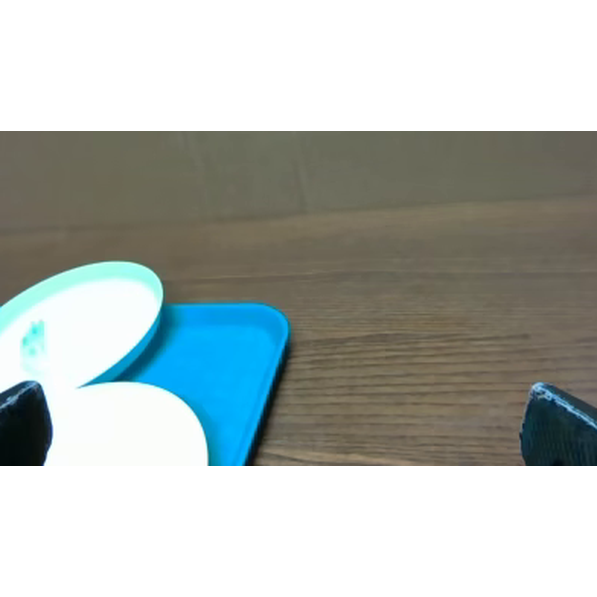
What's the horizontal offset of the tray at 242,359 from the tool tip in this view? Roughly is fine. 0.03 metres left
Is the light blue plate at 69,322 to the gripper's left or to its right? left
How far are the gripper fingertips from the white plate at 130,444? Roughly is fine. 0.28 metres
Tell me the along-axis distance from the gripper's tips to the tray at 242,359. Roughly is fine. 0.25 metres
